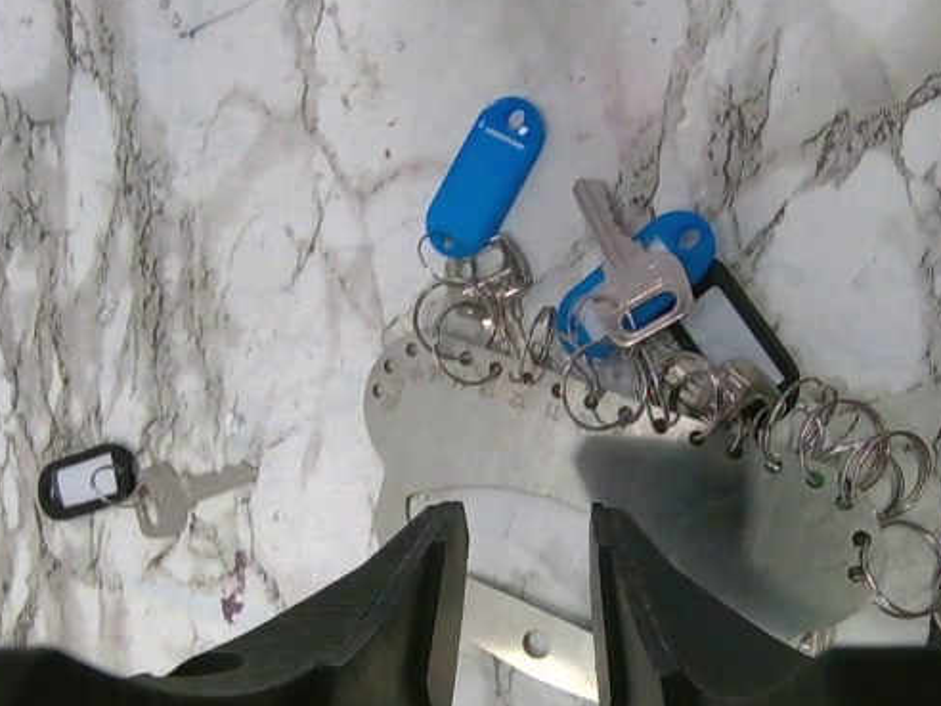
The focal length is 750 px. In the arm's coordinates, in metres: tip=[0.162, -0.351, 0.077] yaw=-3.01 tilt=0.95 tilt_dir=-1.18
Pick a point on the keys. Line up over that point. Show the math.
Keys: at (603, 230)
Where the gripper would land: (611, 504)
Offset right in the picture ≈ 0.000 m
Offset up in the picture ≈ 0.075 m
Picture right, in the arm's axes = (cos(yaw), sin(yaw)) = (cos(-3.01), sin(-3.01)) = (-0.991, -0.131)
Picture up, in the arm's axes = (-sin(yaw), cos(yaw)) = (0.131, -0.991)
Move = offset right × picture right + offset up × picture up = 0.000 × (-0.991, -0.131) + 0.075 × (0.131, -0.991) = (0.010, -0.074) m
New position = tip + move = (0.162, -0.351) + (0.010, -0.074) = (0.172, -0.425) m
Distance to move = √(0.010² + (-0.074)²) = 0.075 m
Lined up before the move (within 0.02 m)? 0.075 ≥ 0.02, so no
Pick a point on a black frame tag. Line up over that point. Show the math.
Black frame tag: at (756, 345)
Where the gripper would land: (611, 504)
Offset right in the picture ≈ 0.040 m
Offset up in the picture ≈ 0.041 m
Picture right, in the arm's axes = (cos(yaw), sin(yaw)) = (cos(-3.01), sin(-3.01)) = (-0.991, -0.131)
Picture up, in the arm's axes = (-sin(yaw), cos(yaw)) = (0.131, -0.991)
Move = offset right × picture right + offset up × picture up = 0.040 × (-0.991, -0.131) + 0.041 × (0.131, -0.991) = (-0.034, -0.046) m
New position = tip + move = (0.162, -0.351) + (-0.034, -0.046) = (0.128, -0.397) m
Distance to move = √((-0.034)² + (-0.046)²) = 0.057 m
Lined up before the move (within 0.02 m)? 0.057 ≥ 0.02, so no
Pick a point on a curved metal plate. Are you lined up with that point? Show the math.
Curved metal plate: at (517, 441)
Where the gripper would land: (611, 504)
Offset right in the picture ≈ -0.027 m
Offset up in the picture ≈ 0.017 m
Picture right, in the arm's axes = (cos(yaw), sin(yaw)) = (cos(-3.01), sin(-3.01)) = (-0.991, -0.131)
Picture up, in the arm's axes = (-sin(yaw), cos(yaw)) = (0.131, -0.991)
Move = offset right × picture right + offset up × picture up = -0.027 × (-0.991, -0.131) + 0.017 × (0.131, -0.991) = (0.029, -0.013) m
New position = tip + move = (0.162, -0.351) + (0.029, -0.013) = (0.191, -0.364) m
Distance to move = √(0.029² + (-0.013)²) = 0.032 m
Lined up (within 0.02 m)? 0.032 ≥ 0.02, so no
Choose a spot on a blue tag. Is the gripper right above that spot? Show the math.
Blue tag: at (484, 150)
Where the gripper would land: (611, 504)
Offset right in the picture ≈ -0.034 m
Offset up in the picture ≈ 0.100 m
Picture right, in the arm's axes = (cos(yaw), sin(yaw)) = (cos(-3.01), sin(-3.01)) = (-0.991, -0.131)
Picture up, in the arm's axes = (-sin(yaw), cos(yaw)) = (0.131, -0.991)
Move = offset right × picture right + offset up × picture up = -0.034 × (-0.991, -0.131) + 0.100 × (0.131, -0.991) = (0.047, -0.095) m
New position = tip + move = (0.162, -0.351) + (0.047, -0.095) = (0.209, -0.446) m
Distance to move = √(0.047² + (-0.095)²) = 0.106 m
Lined up (within 0.02 m)? 0.106 ≥ 0.02, so no
